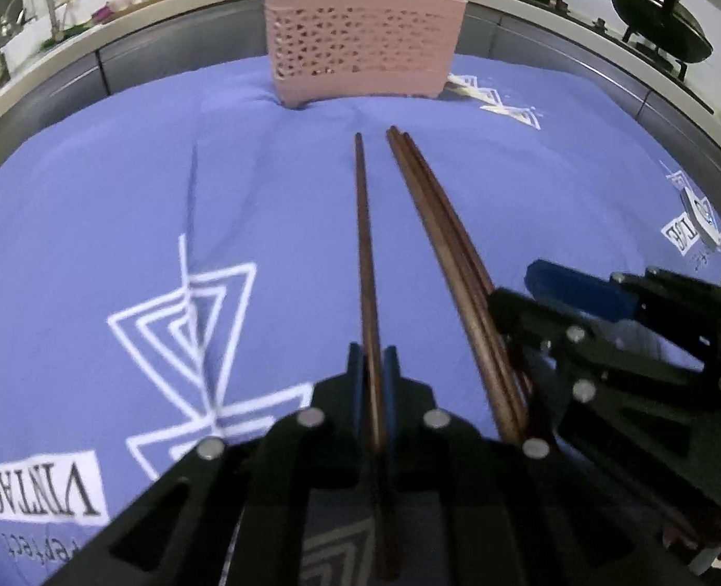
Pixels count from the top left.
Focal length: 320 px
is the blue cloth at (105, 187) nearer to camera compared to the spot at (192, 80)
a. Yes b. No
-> a
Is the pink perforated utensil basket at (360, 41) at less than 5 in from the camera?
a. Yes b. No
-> b
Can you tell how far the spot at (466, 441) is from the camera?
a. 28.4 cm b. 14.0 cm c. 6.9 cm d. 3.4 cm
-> c
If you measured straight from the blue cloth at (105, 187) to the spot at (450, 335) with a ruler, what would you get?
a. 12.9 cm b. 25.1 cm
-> b
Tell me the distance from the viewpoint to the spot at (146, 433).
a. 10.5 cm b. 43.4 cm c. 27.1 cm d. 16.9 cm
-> a
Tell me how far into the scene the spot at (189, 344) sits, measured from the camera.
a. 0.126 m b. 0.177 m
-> a
